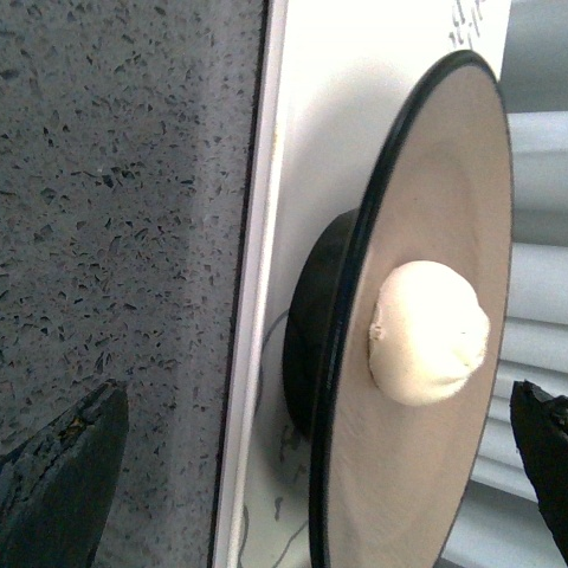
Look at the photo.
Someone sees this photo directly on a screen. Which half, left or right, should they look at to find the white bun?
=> Right
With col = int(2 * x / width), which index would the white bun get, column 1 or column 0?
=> Column 1
